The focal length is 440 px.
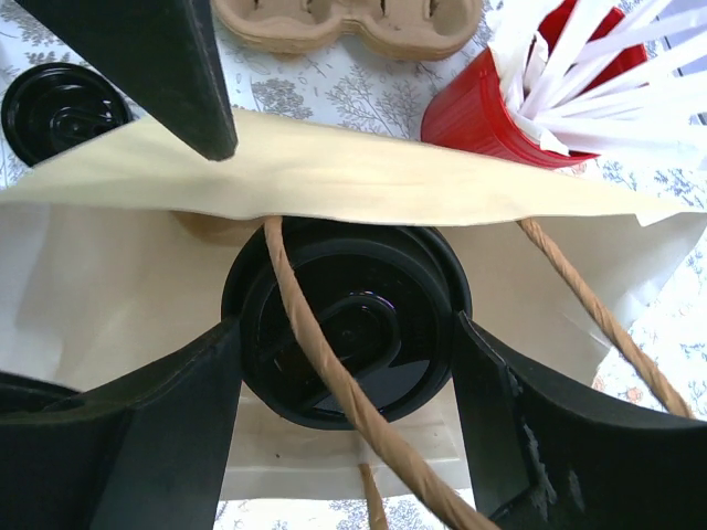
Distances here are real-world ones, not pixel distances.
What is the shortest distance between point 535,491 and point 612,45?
30.0 cm

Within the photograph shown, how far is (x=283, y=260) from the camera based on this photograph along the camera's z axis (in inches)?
4.81

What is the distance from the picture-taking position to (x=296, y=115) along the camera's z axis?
394 mm

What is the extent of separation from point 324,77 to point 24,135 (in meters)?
0.25

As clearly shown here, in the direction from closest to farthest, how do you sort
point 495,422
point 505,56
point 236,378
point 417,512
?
1. point 495,422
2. point 236,378
3. point 505,56
4. point 417,512

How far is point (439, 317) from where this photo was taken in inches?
5.56

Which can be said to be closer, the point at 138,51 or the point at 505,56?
the point at 138,51

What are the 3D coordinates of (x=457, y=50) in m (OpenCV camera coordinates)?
(0.086, -0.181, 0.355)

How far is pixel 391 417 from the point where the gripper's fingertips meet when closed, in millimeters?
37

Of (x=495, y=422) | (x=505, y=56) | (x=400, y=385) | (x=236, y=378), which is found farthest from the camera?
(x=505, y=56)

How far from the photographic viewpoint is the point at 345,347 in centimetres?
14.7

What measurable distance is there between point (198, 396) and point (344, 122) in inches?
13.55

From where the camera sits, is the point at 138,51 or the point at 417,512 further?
the point at 417,512

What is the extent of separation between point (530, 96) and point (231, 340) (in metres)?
0.24

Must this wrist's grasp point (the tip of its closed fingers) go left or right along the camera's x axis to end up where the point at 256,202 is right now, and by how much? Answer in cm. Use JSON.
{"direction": "left", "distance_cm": 2.8}

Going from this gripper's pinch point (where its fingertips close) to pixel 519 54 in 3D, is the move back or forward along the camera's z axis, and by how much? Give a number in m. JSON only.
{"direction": "forward", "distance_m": 0.075}

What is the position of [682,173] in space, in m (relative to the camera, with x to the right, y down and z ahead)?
(0.348, -0.102, 0.455)

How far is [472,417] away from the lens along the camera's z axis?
0.12 m

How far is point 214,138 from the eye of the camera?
0.14m

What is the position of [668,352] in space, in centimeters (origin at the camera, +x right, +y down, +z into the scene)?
(34.1, 9.0, 46.5)

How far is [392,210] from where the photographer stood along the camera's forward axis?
13.3 cm

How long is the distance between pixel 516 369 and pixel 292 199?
8.1 cm

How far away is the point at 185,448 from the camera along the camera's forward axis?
0.09 meters

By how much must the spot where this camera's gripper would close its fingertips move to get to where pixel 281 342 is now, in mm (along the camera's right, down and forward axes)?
(-22, 5, -8)

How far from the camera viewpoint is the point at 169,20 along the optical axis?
101 mm

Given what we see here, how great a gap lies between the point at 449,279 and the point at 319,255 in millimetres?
45

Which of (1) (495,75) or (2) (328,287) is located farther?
(1) (495,75)
